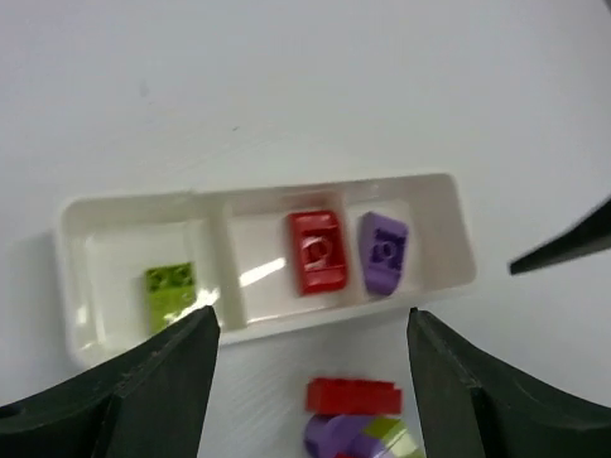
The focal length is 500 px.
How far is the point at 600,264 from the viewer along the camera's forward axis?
490 millimetres

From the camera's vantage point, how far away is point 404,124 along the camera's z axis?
0.444m

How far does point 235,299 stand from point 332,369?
93 millimetres

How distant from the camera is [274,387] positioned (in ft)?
1.156

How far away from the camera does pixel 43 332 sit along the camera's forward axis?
313 millimetres

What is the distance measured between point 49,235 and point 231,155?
0.447ft

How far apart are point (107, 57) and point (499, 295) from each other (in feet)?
1.225

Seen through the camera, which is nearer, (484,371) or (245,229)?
(484,371)

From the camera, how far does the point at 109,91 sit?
36.3cm

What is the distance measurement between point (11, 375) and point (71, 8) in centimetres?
25.4

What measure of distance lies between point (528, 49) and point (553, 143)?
4.13 inches

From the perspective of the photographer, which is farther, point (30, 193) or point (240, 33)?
point (240, 33)

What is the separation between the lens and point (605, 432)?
0.042 m

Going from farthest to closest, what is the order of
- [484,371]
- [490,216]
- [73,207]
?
[490,216], [73,207], [484,371]

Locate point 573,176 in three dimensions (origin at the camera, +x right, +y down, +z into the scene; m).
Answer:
(0.281, -0.056, 0.505)

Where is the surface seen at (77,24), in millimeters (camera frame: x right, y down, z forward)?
(-161, -145, 367)

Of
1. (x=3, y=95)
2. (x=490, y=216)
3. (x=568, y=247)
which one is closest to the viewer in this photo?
(x=568, y=247)

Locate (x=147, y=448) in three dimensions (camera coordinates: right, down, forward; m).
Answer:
(-0.031, 0.043, 0.095)

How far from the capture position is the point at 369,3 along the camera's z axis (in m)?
0.462

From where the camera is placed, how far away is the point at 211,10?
0.405m

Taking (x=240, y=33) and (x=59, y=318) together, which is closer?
(x=59, y=318)

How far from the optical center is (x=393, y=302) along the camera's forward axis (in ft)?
1.095

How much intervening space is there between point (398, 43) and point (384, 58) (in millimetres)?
24
